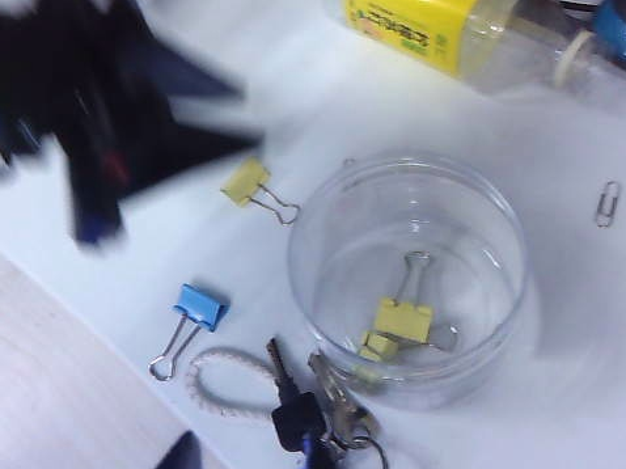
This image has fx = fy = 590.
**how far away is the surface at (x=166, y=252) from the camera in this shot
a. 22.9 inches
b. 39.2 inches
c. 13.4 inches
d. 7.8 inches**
c. 13.4 inches

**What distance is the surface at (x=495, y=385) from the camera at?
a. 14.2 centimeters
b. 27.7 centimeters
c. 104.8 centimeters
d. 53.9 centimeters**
b. 27.7 centimeters

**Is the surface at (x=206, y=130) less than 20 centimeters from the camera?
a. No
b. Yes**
a. No

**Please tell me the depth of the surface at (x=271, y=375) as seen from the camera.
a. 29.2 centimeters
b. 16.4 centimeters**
a. 29.2 centimeters

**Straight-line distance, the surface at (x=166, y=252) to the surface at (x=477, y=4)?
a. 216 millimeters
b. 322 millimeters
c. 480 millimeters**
a. 216 millimeters

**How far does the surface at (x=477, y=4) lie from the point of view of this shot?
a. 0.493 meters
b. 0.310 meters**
b. 0.310 meters

